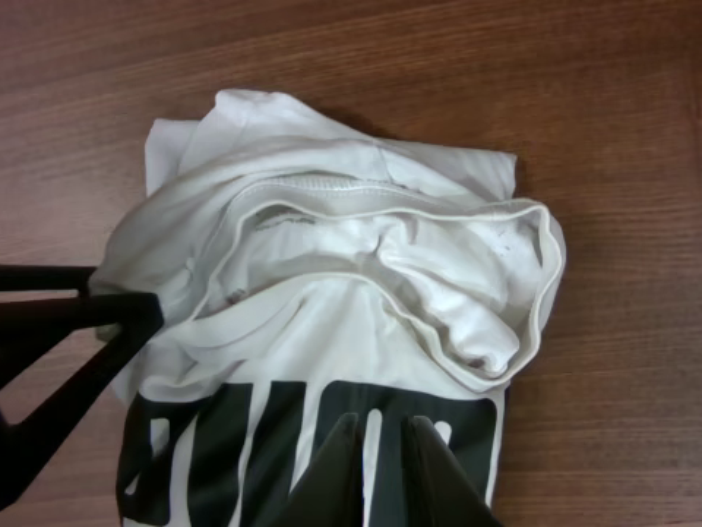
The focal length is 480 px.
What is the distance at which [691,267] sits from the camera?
0.21 meters

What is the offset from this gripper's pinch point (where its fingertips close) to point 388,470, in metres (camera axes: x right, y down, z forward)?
(0.007, 0.049, 0.096)

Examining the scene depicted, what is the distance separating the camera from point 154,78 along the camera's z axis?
0.873 ft

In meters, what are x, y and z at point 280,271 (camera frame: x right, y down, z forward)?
(-0.029, 0.003, 0.201)

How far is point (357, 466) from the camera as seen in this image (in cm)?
7.2

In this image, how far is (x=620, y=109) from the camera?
0.22m

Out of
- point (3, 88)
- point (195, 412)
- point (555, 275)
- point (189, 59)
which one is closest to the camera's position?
point (555, 275)

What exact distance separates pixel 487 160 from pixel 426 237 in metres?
0.06

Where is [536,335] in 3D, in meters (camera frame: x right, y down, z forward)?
(0.073, 0.029, 0.182)

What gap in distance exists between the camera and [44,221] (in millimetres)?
280

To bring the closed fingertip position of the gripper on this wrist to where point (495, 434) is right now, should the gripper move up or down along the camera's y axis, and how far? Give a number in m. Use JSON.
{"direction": "down", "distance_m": 0.035}

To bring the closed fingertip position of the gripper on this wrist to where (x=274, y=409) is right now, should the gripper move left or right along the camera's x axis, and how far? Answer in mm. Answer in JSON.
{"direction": "left", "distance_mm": 39}

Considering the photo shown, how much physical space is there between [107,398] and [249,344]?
0.407ft

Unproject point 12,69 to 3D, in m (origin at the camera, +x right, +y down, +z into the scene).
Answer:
(-0.191, -0.110, 0.283)

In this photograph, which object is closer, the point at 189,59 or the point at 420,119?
the point at 420,119

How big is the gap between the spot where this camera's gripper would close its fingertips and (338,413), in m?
0.10

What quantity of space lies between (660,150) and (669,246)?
1.84 inches

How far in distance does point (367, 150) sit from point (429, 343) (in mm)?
82

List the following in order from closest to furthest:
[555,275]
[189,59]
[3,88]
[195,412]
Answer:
[555,275] → [195,412] → [189,59] → [3,88]

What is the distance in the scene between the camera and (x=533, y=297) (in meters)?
0.19

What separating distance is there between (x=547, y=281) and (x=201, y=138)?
0.536ft

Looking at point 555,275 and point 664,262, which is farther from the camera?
point 664,262

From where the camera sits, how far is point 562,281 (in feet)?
0.74

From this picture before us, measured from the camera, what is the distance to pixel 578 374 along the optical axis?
0.731 feet

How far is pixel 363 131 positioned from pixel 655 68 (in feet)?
0.48

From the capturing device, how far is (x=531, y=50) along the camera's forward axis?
0.743 ft
